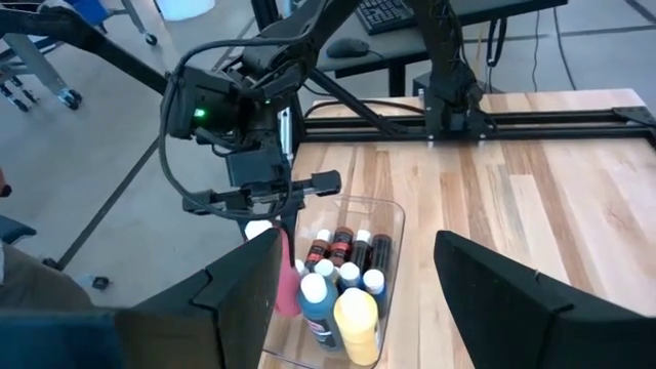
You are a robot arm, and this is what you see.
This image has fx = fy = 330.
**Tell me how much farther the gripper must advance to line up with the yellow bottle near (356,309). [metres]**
0.189 m

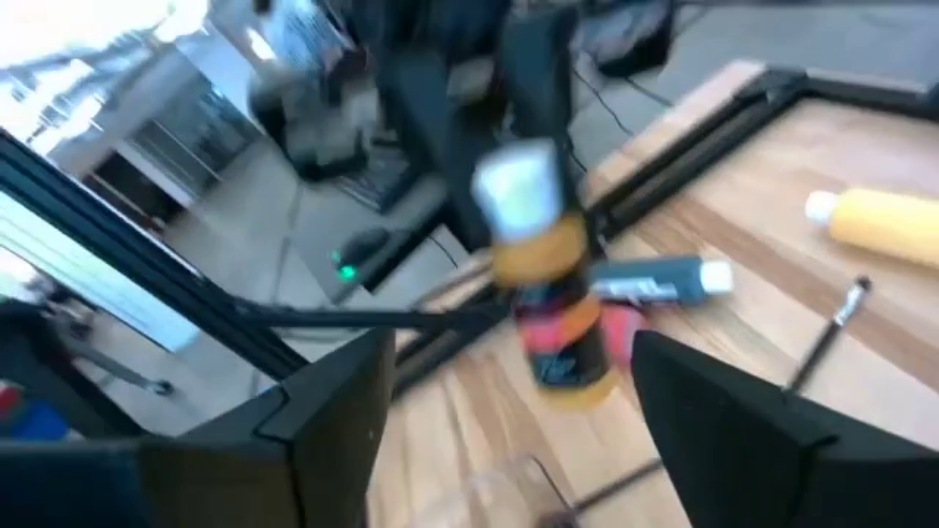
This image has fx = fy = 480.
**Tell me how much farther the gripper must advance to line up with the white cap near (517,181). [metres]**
0.057 m

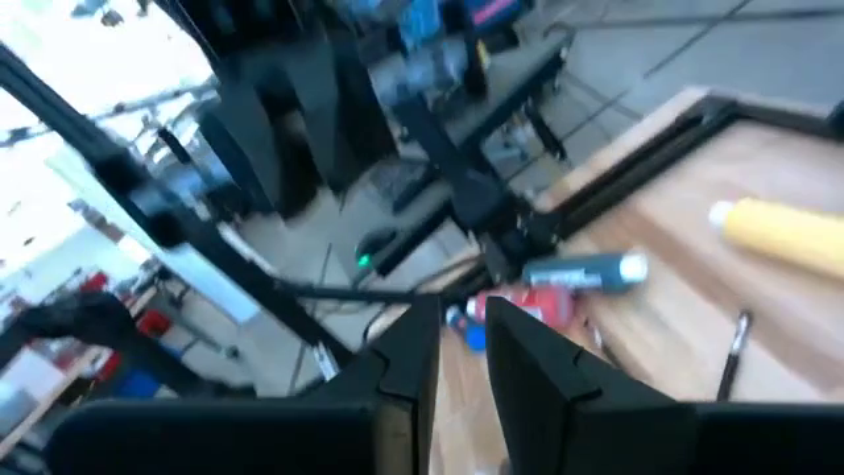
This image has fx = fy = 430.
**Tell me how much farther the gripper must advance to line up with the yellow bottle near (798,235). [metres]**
0.270 m

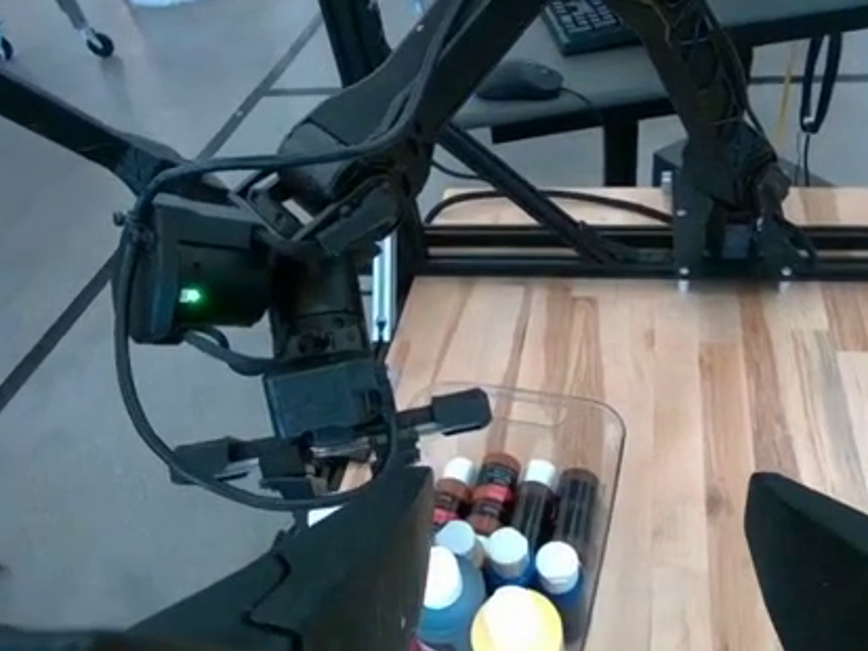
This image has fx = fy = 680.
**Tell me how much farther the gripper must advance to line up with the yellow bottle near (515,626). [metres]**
0.187 m

